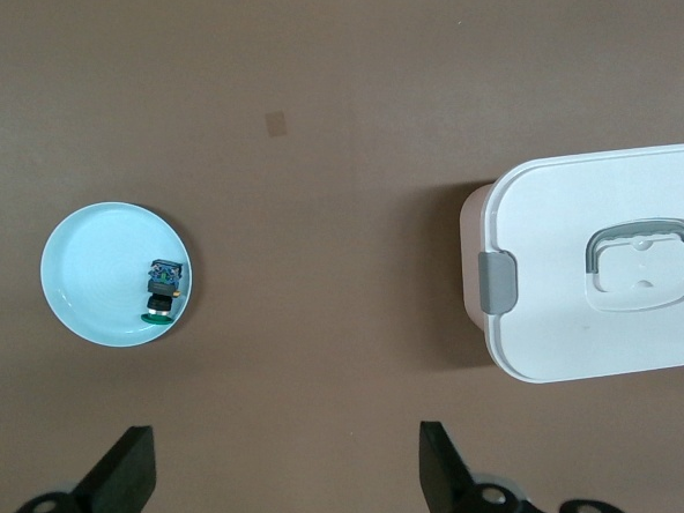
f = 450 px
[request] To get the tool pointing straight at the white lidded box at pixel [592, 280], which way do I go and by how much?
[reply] right 11.7 inches and up 0.6 inches
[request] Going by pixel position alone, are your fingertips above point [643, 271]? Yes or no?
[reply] no
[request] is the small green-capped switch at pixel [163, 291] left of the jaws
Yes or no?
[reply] yes
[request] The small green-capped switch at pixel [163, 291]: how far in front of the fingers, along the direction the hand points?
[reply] 15.4 inches
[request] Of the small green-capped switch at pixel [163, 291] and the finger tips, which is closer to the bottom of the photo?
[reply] the finger tips
